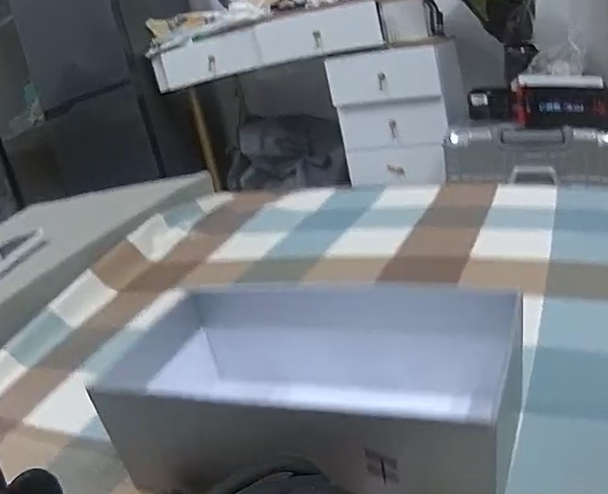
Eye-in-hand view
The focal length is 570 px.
Question: From the viewpoint of this shot, is point x=297, y=79 under 3000 mm away?
Answer: Yes.

Question: What is the distance between the camera and point x=583, y=486 in mm?
Answer: 207 mm from the camera.

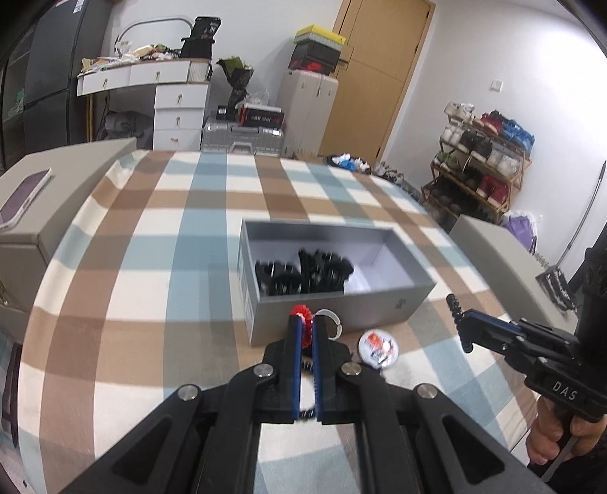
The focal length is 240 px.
Question: From the viewpoint of this shot, is point x=126, y=311 under 80 mm away?
Answer: No.

Question: What is the distance between the camera and point x=349, y=93 in mm?
Answer: 1870 mm from the camera.

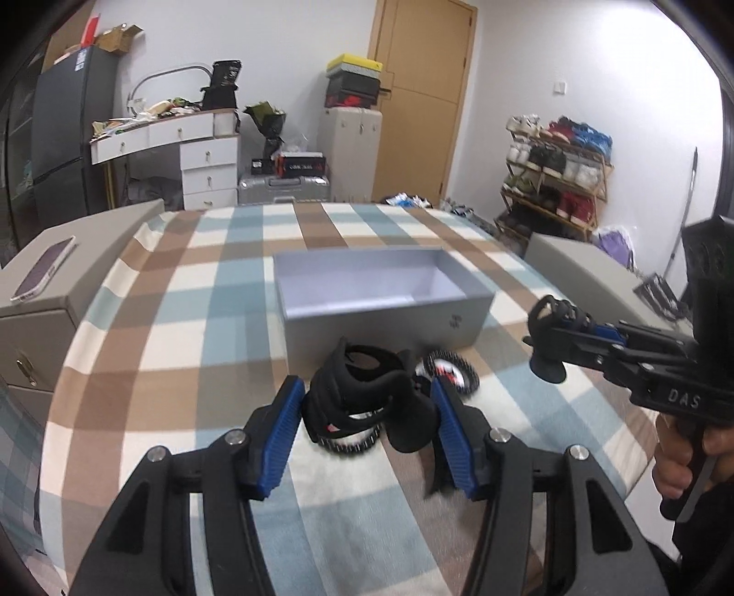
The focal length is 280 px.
Question: From the viewpoint of this shot, is point x=258, y=444 under 40 mm away?
Answer: No.

Question: What is the distance between the camera and point x=383, y=90 in mm?
Answer: 1647 mm from the camera.

